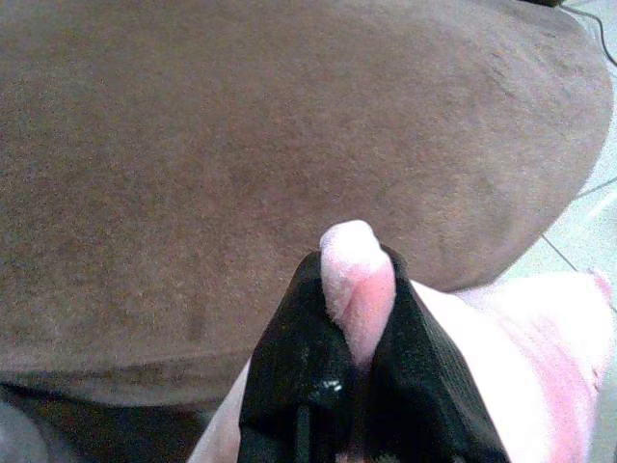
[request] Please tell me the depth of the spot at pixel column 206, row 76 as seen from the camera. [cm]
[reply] It's about 24.1 cm away.
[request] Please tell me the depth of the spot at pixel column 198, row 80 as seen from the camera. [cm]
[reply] It's about 23.9 cm away.
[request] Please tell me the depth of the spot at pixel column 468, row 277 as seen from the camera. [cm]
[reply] It's about 24.1 cm away.
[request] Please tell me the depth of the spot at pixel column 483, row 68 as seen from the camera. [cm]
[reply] It's about 29.1 cm away.
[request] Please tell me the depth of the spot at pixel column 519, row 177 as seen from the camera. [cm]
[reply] It's about 25.9 cm away.
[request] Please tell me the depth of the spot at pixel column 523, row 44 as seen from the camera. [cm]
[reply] It's about 33.4 cm away.
